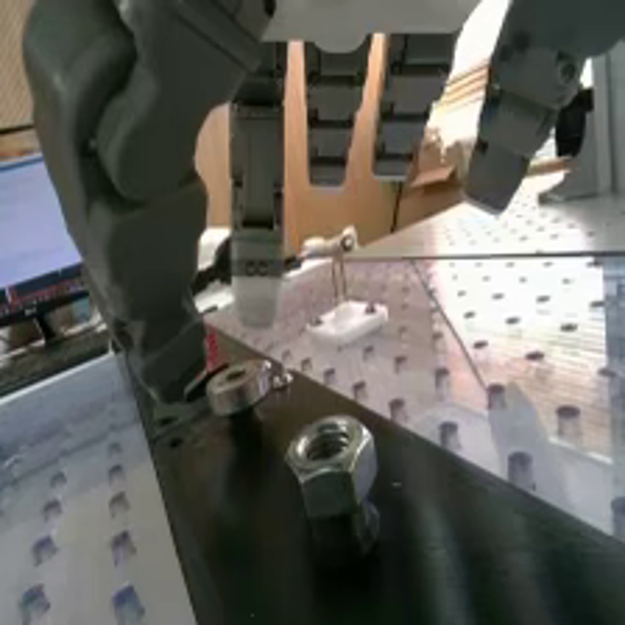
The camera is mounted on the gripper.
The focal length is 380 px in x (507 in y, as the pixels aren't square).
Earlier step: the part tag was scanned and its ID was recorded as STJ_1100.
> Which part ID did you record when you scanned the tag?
STJ_1100
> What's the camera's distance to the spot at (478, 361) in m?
0.153
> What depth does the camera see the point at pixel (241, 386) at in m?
0.136
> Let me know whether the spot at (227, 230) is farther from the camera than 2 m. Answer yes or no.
No
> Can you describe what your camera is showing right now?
My grey robotic fingers reach over a black surface holding a hex nut and a round metal ring-like part, with perforated metal panels, a screen and a small white object around them.
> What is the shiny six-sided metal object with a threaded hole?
A hex nut
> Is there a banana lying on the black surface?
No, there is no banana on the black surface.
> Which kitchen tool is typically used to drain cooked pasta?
A colander
